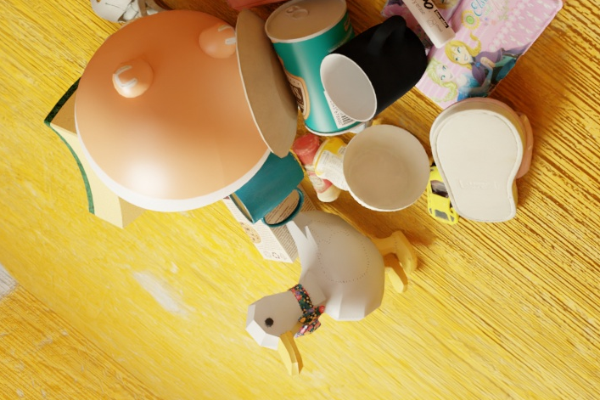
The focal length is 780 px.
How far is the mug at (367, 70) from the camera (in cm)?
85.6
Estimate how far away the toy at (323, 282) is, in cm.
117.0
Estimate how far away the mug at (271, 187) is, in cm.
114.7
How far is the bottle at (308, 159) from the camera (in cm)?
116.0
